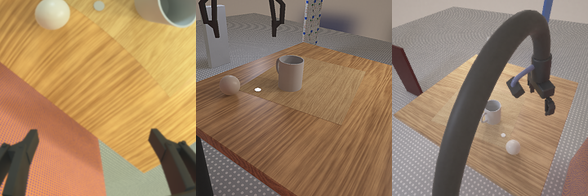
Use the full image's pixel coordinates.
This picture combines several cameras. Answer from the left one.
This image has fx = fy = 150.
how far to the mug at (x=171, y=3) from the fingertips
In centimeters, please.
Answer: 28.2 cm.
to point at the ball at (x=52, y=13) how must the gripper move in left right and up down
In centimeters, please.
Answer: Shift it 5.4 cm to the left and 12.6 cm up.
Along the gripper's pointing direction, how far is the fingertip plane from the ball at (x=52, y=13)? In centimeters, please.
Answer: The ball at (x=52, y=13): 11.6 cm.
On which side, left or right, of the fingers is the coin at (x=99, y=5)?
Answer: I'd say right.
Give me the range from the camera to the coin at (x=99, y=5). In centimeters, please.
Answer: 21.3 cm from the camera.
